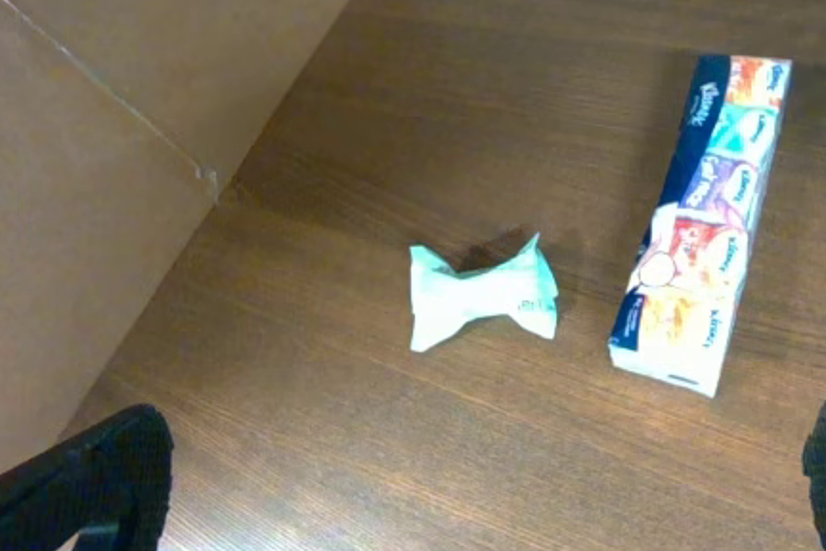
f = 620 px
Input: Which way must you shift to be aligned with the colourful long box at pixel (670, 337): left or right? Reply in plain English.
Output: Relative to the gripper, the colourful long box at pixel (670, 337) is on the right.
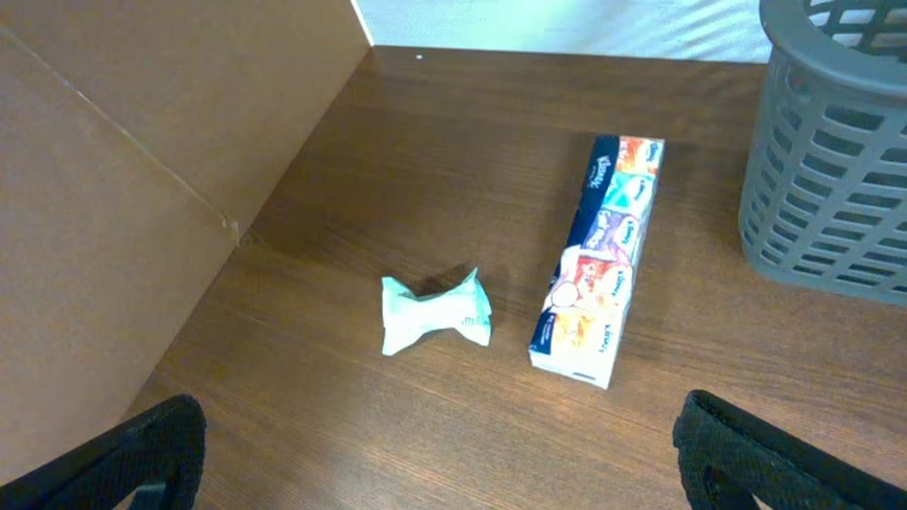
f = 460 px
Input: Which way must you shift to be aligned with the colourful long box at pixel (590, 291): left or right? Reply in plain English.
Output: Relative to the gripper, the colourful long box at pixel (590, 291) is on the right.
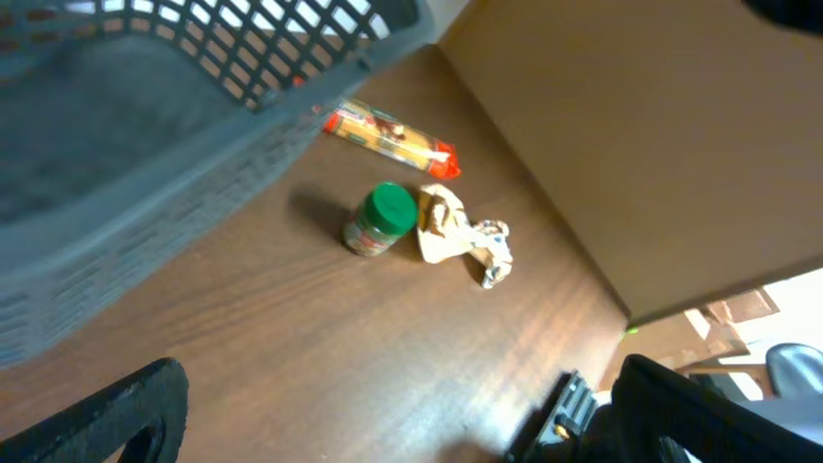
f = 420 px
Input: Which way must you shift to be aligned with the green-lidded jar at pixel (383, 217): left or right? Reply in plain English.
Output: Relative to the gripper, the green-lidded jar at pixel (383, 217) is on the left.
